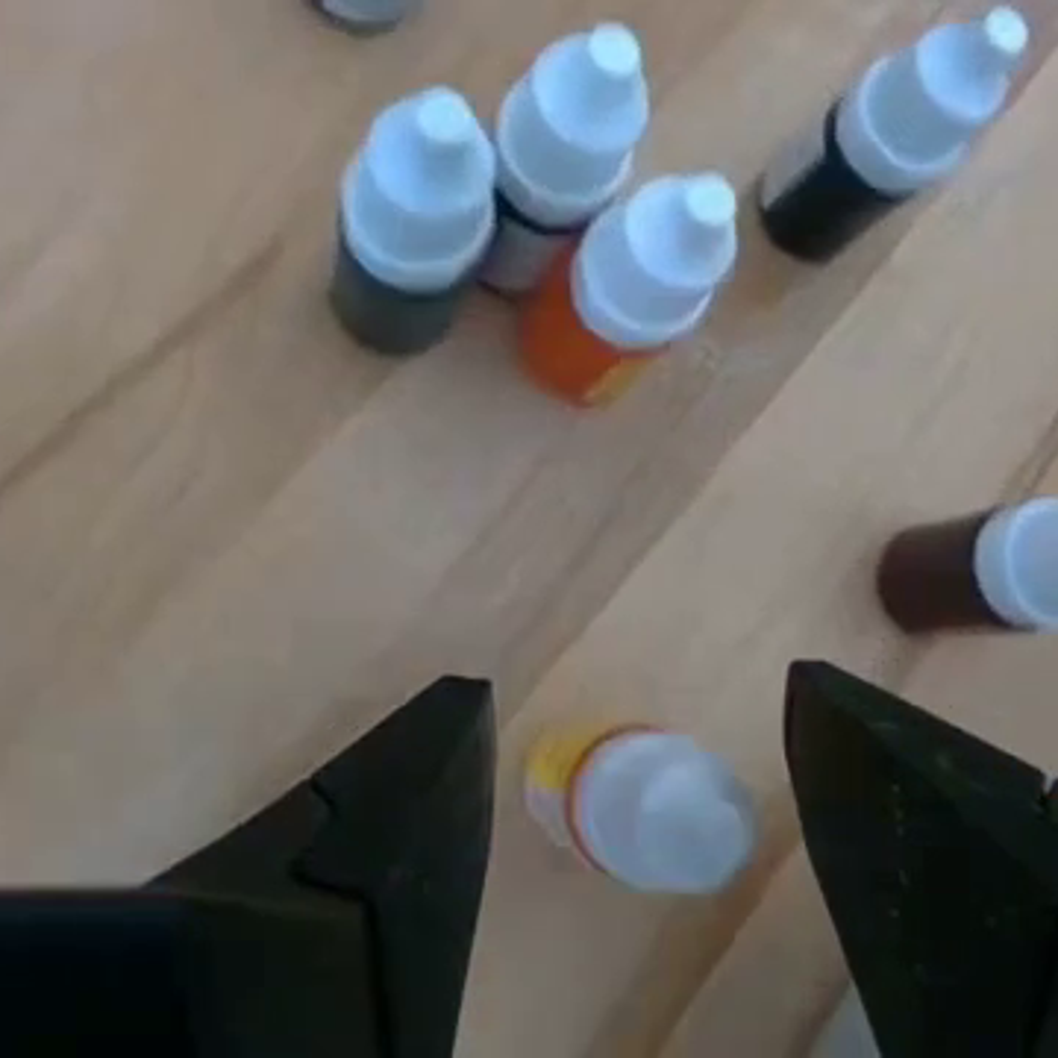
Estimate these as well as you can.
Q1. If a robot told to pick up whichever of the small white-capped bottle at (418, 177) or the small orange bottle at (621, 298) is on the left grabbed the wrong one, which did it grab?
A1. the small orange bottle

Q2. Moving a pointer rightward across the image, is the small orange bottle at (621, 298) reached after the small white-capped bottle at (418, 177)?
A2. yes

